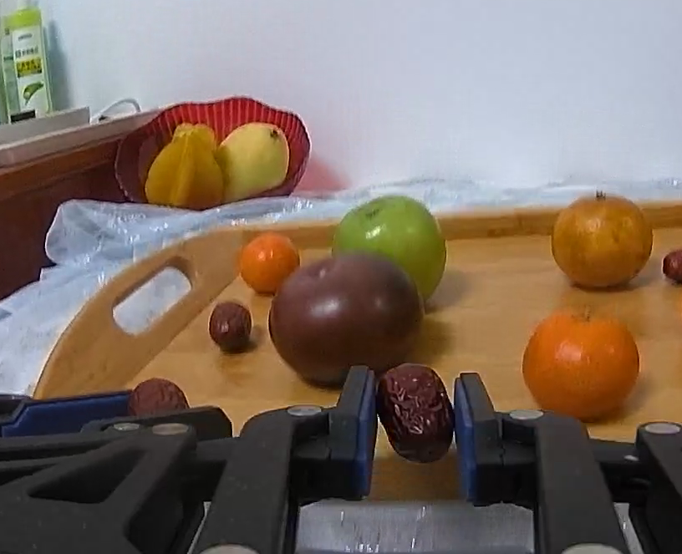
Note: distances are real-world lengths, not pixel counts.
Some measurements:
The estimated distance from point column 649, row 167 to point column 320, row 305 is 0.584 metres.
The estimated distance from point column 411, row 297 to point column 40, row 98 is 0.693 metres.
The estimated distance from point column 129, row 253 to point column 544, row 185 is 0.451 metres.
